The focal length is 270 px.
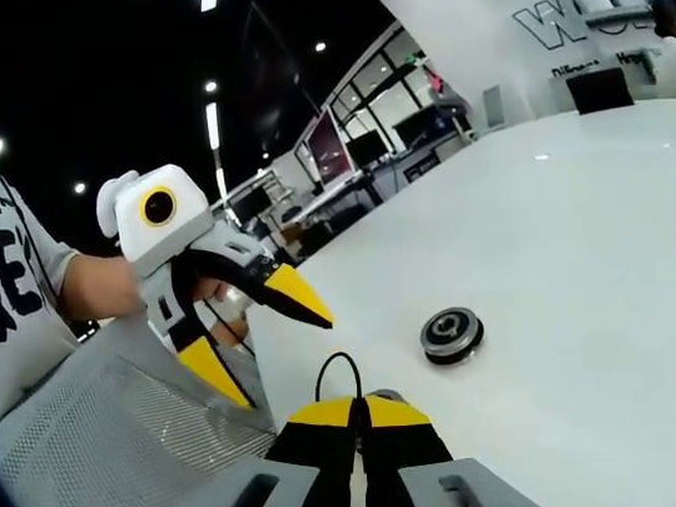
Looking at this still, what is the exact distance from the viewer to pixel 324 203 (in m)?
0.779

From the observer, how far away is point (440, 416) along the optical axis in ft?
0.409

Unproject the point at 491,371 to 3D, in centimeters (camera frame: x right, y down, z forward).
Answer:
(9.2, 7.2, 12.9)

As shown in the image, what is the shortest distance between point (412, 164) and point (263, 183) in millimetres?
3333

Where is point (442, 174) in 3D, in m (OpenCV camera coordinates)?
(0.295, -0.229, 0.690)

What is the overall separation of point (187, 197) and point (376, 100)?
4.140 m

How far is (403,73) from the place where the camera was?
114.72 inches

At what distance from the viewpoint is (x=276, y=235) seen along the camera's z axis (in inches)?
148.21

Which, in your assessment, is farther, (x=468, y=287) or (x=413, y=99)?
(x=413, y=99)

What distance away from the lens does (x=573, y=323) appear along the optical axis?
111 millimetres

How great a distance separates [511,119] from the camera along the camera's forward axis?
1.701 m

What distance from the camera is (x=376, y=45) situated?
2.597 metres

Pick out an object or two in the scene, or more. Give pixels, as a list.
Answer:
- rubber ring (337, 358)

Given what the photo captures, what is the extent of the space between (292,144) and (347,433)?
531.9cm

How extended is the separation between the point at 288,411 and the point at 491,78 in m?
2.555

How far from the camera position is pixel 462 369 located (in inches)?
5.70

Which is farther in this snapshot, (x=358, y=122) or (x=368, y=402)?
(x=358, y=122)

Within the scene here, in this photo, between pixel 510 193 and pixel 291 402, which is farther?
pixel 510 193
